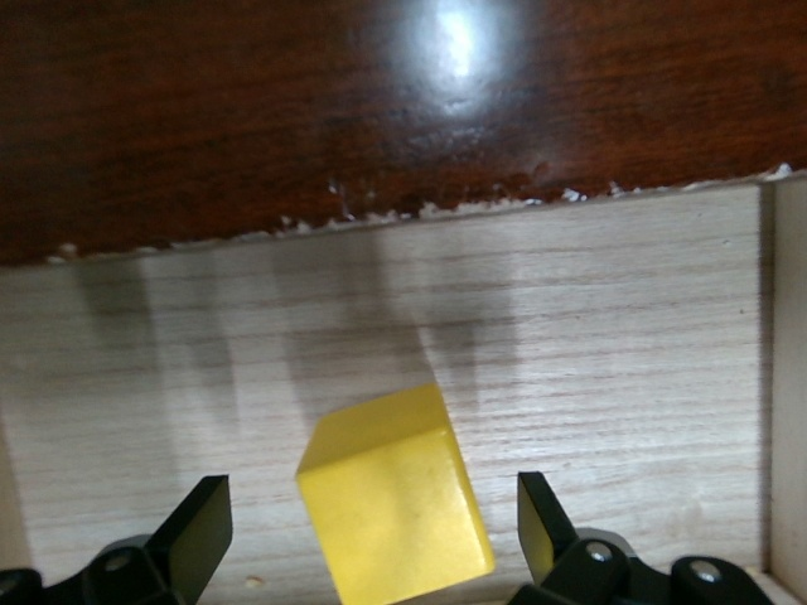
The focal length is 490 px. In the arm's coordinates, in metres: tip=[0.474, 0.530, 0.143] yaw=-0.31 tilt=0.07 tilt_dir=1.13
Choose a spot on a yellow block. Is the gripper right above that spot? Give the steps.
Yellow block: pixel (382, 478)
Where the gripper would land: (374, 482)
Offset right in the picture: about 0.003 m
Offset up in the picture: about 0.009 m
Picture right, in the arm's axes = (cos(yaw), sin(yaw)) = (cos(-0.31), sin(-0.31)) = (0.952, -0.305)
Picture up, in the arm's axes = (-sin(yaw), cos(yaw)) = (0.305, 0.952)
Move = offset right * picture right + offset up * picture up = 0.003 * (0.952, -0.305) + 0.009 * (0.305, 0.952) = (0.006, 0.008) m
Goal = tip + move = (0.474, 0.530) + (0.006, 0.008) = (0.480, 0.538) m
Distance to move = sqrt(0.006^2 + 0.008^2) = 0.010 m
Lined up (within 0.02 m)? 0.010 < 0.02, so yes
